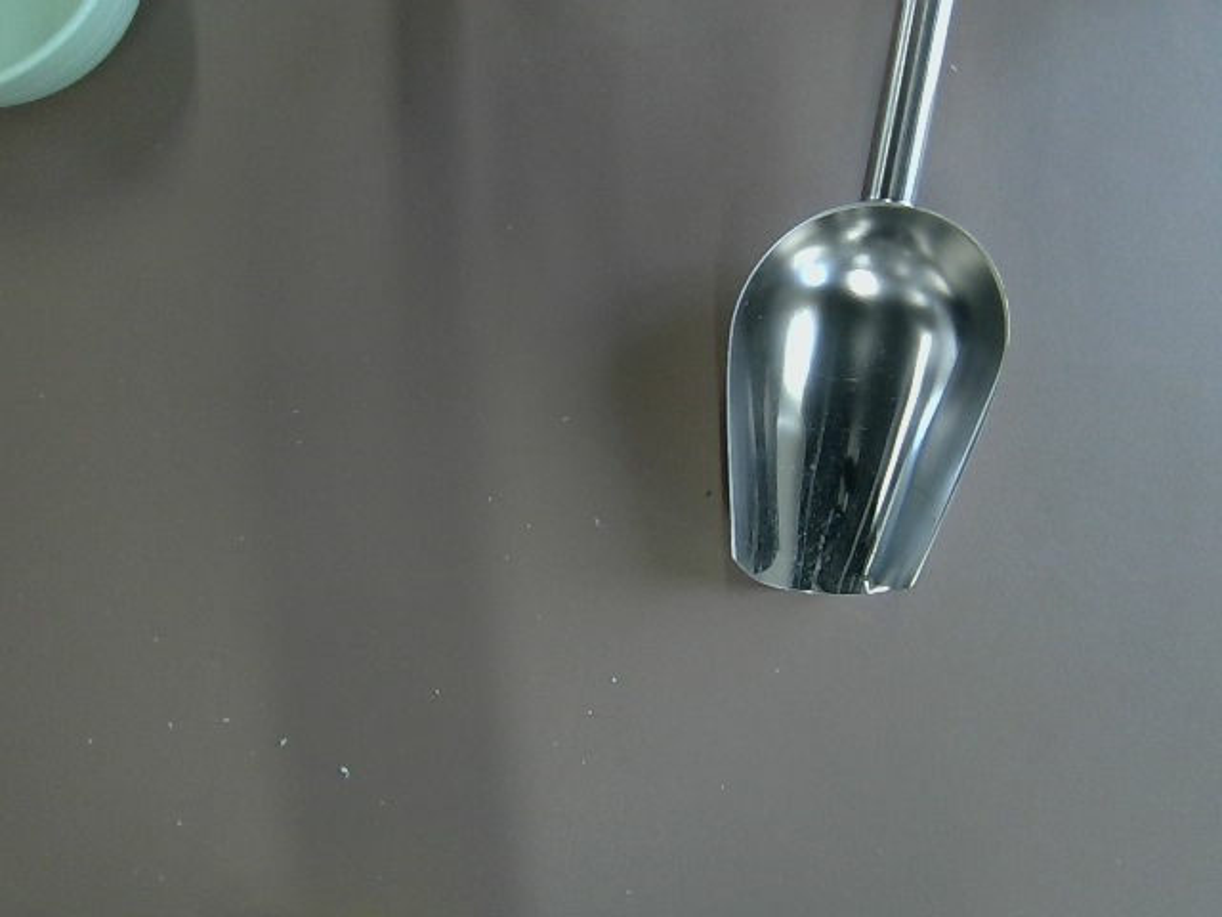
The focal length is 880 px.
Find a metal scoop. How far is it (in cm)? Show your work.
Position in the image: (871, 323)
Edges: (739, 297), (1003, 297)
Apparent span = 1003 - 739 = 264 px
True span ~ 8.9 cm
Distance = focal length * true span / apparent span = 880 * 8.9 / 264 = 29.7 cm
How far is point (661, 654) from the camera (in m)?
0.352
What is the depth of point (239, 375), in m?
0.346
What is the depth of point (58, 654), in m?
0.350
